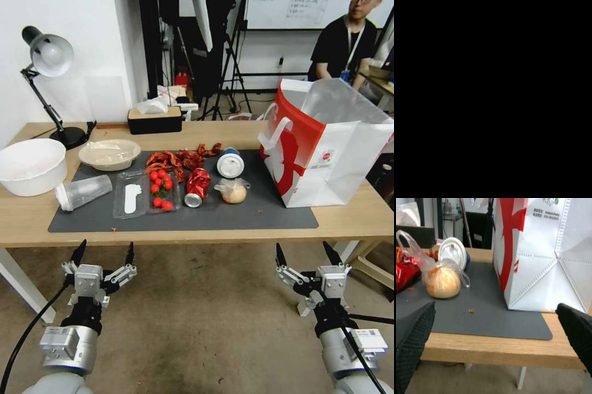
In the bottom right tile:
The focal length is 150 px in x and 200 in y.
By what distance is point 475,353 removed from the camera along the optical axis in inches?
9.28

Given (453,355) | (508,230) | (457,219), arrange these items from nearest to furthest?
(453,355) < (508,230) < (457,219)

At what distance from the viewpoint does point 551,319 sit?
1.104ft

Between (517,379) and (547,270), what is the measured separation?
3.287 ft

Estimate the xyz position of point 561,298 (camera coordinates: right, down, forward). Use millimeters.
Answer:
(156, 5, 353)

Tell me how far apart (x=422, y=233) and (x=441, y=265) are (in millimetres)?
462

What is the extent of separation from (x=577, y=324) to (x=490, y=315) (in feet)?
0.74

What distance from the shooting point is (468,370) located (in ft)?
3.93

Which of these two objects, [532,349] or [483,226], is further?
[483,226]

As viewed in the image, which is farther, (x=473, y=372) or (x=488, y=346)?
(x=473, y=372)

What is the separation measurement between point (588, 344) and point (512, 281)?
9.16 inches

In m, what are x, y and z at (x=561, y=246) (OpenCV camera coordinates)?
(0.142, -0.078, 0.320)

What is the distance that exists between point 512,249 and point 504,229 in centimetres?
6.3

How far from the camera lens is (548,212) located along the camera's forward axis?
0.957 ft

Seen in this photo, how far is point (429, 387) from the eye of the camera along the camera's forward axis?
1.04 m

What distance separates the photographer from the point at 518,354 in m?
0.24

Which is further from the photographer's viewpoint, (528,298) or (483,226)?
(483,226)

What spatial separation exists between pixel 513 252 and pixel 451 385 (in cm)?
102.0

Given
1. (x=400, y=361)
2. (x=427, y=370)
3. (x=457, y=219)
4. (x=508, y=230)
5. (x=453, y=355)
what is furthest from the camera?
(x=457, y=219)

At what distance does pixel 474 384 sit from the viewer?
3.657ft

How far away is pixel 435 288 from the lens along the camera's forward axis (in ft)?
1.09

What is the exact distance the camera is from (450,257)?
1.443ft

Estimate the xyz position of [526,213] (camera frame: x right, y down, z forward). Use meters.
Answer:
(0.061, -0.116, 0.282)
